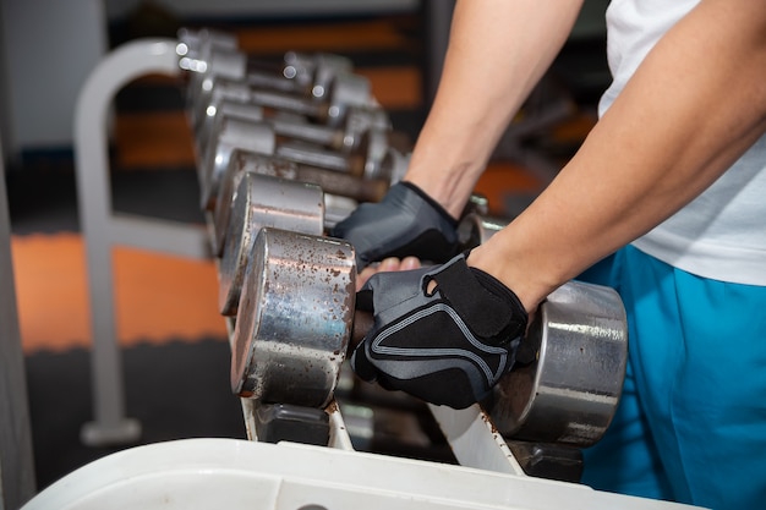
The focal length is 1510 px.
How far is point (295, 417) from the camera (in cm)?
121.3
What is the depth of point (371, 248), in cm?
148.6
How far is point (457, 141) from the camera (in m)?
1.50
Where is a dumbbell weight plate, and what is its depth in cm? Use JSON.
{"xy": [294, 318], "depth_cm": 121.1}
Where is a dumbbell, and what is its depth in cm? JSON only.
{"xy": [327, 327], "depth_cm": 121.7}
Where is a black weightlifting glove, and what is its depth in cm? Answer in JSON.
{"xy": [439, 333], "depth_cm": 123.8}
